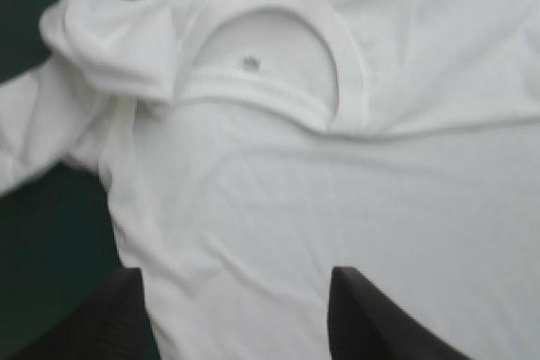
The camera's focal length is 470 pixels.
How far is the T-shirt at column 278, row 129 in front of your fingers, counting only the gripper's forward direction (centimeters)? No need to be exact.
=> ~25cm
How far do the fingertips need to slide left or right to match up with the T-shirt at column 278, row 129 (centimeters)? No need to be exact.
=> 3cm to the right
